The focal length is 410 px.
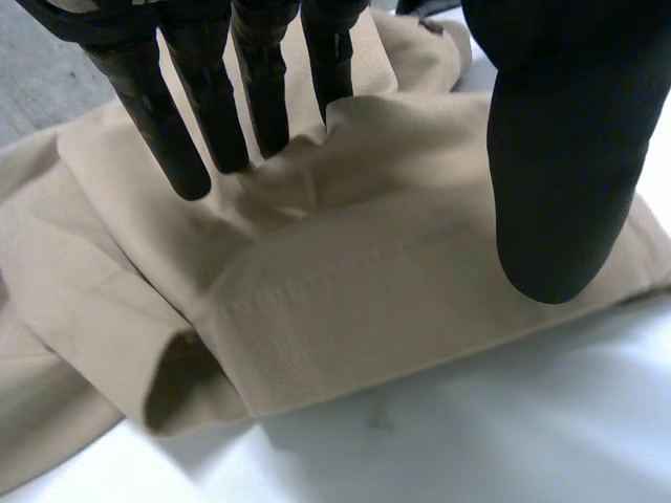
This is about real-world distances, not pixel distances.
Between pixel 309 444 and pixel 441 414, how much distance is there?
0.078 meters

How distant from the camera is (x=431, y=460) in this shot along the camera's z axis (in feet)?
0.720

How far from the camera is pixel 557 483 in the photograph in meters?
0.202

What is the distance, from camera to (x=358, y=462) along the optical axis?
225 millimetres

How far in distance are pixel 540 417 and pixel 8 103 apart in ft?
2.392

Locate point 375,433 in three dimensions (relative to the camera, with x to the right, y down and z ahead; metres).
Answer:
(0.022, 0.102, 0.234)

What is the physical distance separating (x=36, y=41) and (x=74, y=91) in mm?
73

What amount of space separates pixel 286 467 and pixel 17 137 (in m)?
0.619

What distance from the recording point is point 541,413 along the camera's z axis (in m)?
0.224

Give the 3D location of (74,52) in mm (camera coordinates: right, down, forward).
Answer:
(-388, -300, 604)

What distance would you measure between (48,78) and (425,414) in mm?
683

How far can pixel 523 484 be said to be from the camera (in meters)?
0.205

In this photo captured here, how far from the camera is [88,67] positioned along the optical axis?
0.619 metres

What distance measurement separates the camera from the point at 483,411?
0.230 m

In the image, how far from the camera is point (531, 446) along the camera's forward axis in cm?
21.4

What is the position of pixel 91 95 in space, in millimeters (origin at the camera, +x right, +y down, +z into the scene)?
(-377, -245, 628)

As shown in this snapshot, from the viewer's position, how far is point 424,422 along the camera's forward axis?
0.762ft
